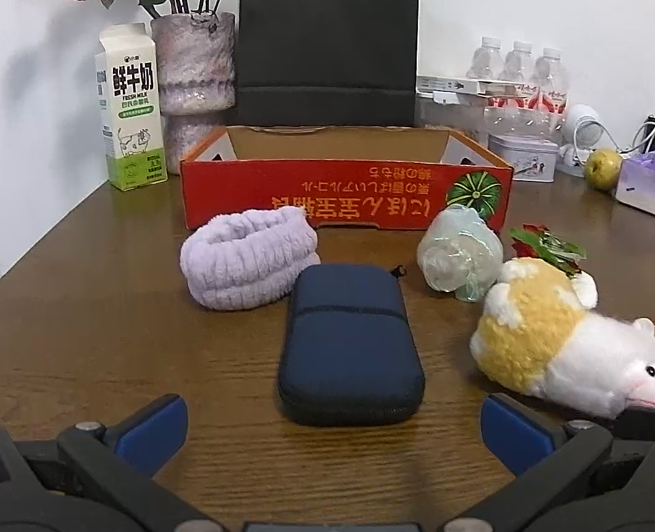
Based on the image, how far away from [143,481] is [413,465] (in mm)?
152

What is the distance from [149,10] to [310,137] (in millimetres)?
302

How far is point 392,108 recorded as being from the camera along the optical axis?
0.630 metres

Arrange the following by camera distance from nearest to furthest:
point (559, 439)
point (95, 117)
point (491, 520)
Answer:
point (491, 520), point (559, 439), point (95, 117)

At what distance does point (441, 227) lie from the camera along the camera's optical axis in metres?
0.319

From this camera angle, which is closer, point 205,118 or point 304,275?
point 304,275

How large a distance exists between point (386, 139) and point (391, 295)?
1.309 feet

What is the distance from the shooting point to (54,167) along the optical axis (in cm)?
72.9

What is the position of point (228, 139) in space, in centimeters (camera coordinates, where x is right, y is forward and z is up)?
(-13.7, 61.0, 17.4)

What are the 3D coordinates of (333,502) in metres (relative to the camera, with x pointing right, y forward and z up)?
(0.002, 0.176, -0.099)

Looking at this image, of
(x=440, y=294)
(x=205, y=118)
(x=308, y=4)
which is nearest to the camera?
(x=440, y=294)

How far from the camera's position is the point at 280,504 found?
0.572 feet

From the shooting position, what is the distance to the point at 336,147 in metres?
0.635

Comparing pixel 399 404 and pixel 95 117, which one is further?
pixel 95 117

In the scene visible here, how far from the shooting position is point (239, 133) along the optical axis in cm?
62.0

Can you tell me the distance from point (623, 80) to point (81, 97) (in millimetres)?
1024

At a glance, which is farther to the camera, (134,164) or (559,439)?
(134,164)

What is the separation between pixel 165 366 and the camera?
25.7cm

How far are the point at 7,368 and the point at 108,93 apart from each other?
1.371 feet

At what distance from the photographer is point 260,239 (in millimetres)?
299

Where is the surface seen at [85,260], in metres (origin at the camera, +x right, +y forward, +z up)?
(-0.226, 0.389, 0.007)

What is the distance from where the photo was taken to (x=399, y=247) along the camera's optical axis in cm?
41.7
